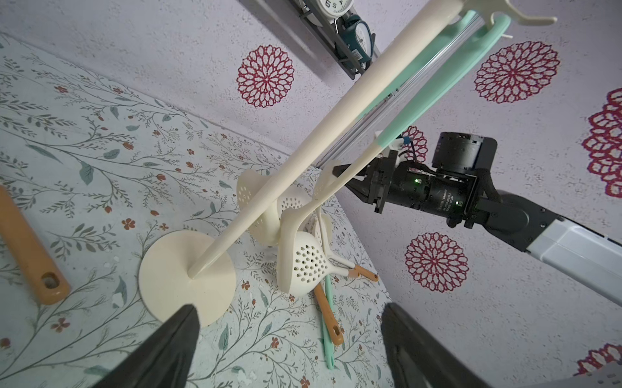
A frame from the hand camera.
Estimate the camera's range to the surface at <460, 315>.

The surface at <460, 315> is at a depth of 631 mm.

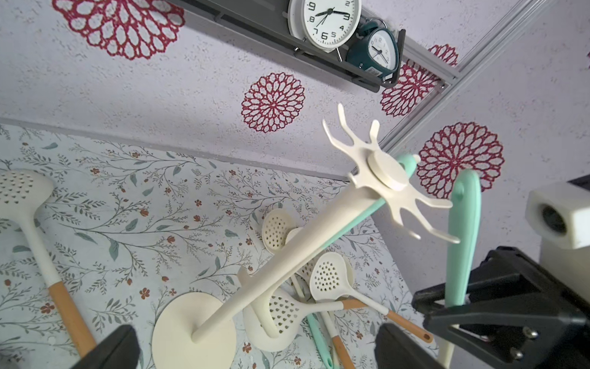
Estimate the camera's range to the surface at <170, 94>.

The surface at <170, 94> is at a depth of 537 mm.

